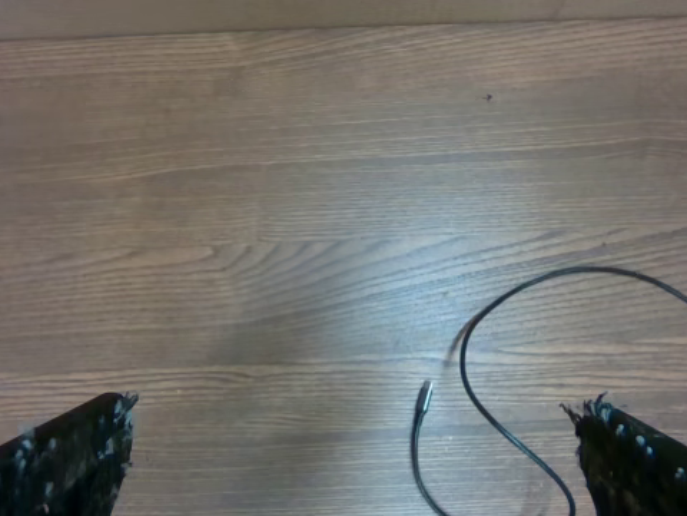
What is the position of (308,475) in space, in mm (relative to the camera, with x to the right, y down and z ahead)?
(-34, 210, 449)

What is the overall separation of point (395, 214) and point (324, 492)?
11.30 inches

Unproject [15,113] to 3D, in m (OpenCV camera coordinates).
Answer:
(-0.367, -0.161, 0.532)

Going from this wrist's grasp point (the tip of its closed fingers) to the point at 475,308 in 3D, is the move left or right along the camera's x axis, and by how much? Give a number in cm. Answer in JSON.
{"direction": "right", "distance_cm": 13.4}

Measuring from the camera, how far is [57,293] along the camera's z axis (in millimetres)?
491

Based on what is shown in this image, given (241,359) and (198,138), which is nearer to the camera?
(241,359)

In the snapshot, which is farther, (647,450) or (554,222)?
(554,222)

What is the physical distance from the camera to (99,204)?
1.668 feet

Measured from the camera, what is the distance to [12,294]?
1.613 ft

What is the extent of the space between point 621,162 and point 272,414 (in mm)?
464

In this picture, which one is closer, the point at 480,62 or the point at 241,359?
the point at 241,359

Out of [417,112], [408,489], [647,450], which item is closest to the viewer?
[647,450]

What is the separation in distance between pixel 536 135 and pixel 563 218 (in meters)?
0.099

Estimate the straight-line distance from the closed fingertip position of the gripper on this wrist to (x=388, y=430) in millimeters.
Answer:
387

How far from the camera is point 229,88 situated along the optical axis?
1.744 ft

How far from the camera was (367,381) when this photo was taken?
0.465m

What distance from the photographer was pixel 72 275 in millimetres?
494

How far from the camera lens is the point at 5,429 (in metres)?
0.465

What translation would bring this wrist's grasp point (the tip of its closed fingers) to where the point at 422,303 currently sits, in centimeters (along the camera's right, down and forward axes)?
(7.9, 1.3, 38.4)

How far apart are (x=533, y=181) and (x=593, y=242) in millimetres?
92

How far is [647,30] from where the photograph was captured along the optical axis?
0.535 meters

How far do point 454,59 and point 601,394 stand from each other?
0.399 meters

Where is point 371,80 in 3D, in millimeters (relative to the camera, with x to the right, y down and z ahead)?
(32, -202, 529)

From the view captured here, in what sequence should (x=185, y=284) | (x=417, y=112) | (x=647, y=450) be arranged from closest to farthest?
(x=647, y=450)
(x=185, y=284)
(x=417, y=112)

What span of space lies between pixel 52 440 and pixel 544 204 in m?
0.507

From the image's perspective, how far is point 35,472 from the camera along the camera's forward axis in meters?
0.069

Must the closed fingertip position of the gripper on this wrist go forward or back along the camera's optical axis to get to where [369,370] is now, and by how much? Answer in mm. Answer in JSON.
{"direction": "forward", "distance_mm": 372}
